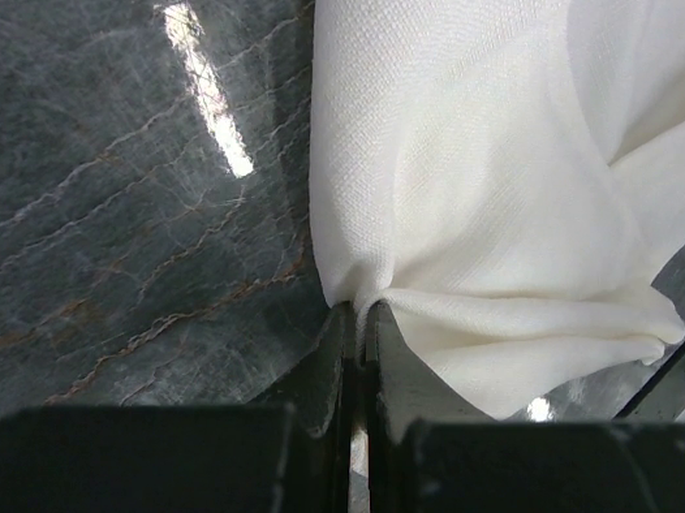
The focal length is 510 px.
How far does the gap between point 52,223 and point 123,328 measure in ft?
0.095

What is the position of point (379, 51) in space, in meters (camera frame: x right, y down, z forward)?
(0.008, -0.045, 0.112)

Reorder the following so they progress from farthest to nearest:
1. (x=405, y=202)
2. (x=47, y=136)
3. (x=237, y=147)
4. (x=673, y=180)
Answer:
1. (x=673, y=180)
2. (x=405, y=202)
3. (x=237, y=147)
4. (x=47, y=136)

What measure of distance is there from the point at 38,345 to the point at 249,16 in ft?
0.263

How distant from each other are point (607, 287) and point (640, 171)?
0.059m

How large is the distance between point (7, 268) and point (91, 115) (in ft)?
0.108

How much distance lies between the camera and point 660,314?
0.262 metres

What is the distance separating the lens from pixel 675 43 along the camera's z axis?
0.647ft

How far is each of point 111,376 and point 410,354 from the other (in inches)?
2.75

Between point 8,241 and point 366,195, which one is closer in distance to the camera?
point 8,241

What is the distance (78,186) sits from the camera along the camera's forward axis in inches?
3.89

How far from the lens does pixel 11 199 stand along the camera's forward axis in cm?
9.4

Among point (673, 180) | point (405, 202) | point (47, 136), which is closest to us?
point (47, 136)

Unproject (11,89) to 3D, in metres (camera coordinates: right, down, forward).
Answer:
(-0.055, -0.028, 0.086)

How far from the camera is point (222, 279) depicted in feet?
0.414

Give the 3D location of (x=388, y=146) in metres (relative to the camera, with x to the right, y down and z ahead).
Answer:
(0.011, -0.027, 0.125)

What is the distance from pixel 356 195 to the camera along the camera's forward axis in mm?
125

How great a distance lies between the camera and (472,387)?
0.179 metres

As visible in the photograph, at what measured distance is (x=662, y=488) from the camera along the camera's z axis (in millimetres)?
30

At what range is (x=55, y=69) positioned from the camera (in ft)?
0.291

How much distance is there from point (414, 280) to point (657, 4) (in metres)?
0.137

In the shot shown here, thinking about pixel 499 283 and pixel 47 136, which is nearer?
pixel 47 136

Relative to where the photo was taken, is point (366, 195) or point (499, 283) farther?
point (499, 283)
